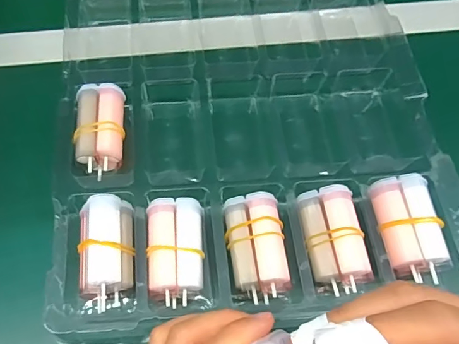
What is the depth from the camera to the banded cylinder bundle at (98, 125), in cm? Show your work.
Opposite edges: (107, 82), (98, 180)
True size parallel to the image plane ~ 7.5 cm
Apparent size = sqrt((107 - 98)**2 + (180 - 82)**2) = 98 px
Focal length ~ 400 px
Depth = focal length * true size / apparent size = 400 * 7.5 / 98 = 30.6 cm
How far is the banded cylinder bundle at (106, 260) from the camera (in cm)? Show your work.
Opposite edges: (103, 193), (103, 312)
True size parallel to the image plane ~ 7.9 cm
Apparent size = 312 - 193 = 119 px
Depth = focal length * true size / apparent size = 400 * 7.9 / 119 = 26.6 cm
